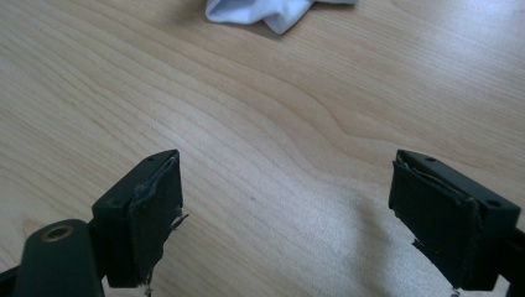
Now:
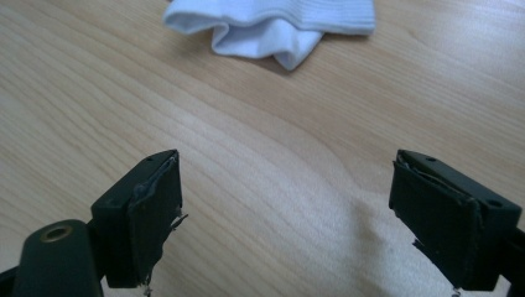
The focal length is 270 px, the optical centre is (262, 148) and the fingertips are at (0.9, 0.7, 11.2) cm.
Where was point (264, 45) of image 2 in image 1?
[255, 10]
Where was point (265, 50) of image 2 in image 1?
[257, 14]
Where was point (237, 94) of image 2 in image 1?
[229, 56]
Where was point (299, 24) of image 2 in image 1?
out of view
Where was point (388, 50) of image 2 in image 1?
[373, 17]
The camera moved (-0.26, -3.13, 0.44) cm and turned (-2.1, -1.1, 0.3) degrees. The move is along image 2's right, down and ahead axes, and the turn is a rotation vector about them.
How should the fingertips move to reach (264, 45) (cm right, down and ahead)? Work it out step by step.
Match in image 1: (255, 10)
Lens distortion: small
Without the rotation = (255, 10) rotated by (2.1, 1.1, -0.3) degrees = (259, -3)
Parallax in y = -3 - 45 = -48 px
Pixels from centre = -3 - 148 = -151 px
Depth = (focal length * move down - pixels from centre * move ahead) / parallax = (270 * (-3.13) - (-151) * 0.44) / (-48) = (-845.1 - (-66.44)) / (-48) = -778.66 / (-48) = 16.2 cm
Right of the camera = (x - centre x) * depth / focal length = (264 - 262) * 16.2 / 270 = 0.1 cm
Down from the camera = (y - centre y) * depth / focal length = (45 - 148) * 16.2 / 270 = -6.2 cm
From the fingertips = (right, down, depth) - fingertips = (0.1, -6.2, 16.2) - (0.9, 0.7, 11.2) = (-0.8, -6.9, 5.0) cm
Between the fingers? no
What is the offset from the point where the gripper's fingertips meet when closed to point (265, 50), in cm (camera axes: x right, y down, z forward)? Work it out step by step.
Match in image 1: (257, 14)
Lens distortion: small
Without the rotation = (257, 14) rotated by (2.1, 1.1, -0.3) degrees = (261, 1)
Parallax in y = 1 - 50 = -49 px
Pixels from centre = 1 - 148 = -147 px
Depth = (focal length * move down - pixels from centre * move ahead) / parallax = (270 * (-3.13) - (-147) * 0.44) / (-49) = (-845.1 - (-64.68)) / (-49) = -780.42 / (-49) = 15.9 cm
Right of the camera = (x - centre x) * depth / focal length = (265 - 262) * 15.9 / 270 = 0.2 cm
Down from the camera = (y - centre y) * depth / focal length = (50 - 148) * 15.9 / 270 = -5.8 cm
From the fingertips = (right, down, depth) - fingertips = (0.2, -5.8, 15.9) - (0.9, 0.7, 11.2) = (-0.7, -6.5, 4.7) cm
Between the fingers? no
